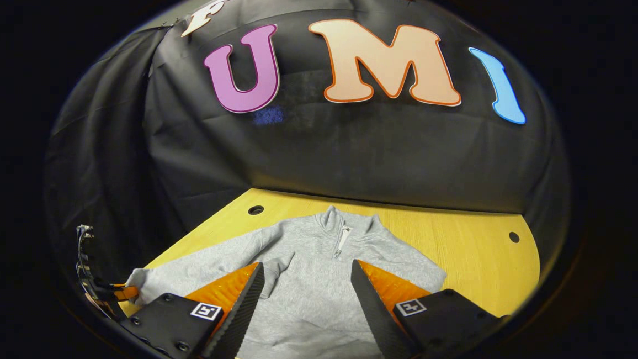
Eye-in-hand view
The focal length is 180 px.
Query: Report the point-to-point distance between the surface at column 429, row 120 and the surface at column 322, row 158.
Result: approx. 34 cm
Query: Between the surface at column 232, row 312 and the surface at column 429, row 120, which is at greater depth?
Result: the surface at column 429, row 120
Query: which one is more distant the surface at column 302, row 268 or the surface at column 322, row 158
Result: the surface at column 322, row 158
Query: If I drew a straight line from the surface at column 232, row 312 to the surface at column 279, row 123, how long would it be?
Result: approx. 51 cm
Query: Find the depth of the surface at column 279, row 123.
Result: approx. 49 cm
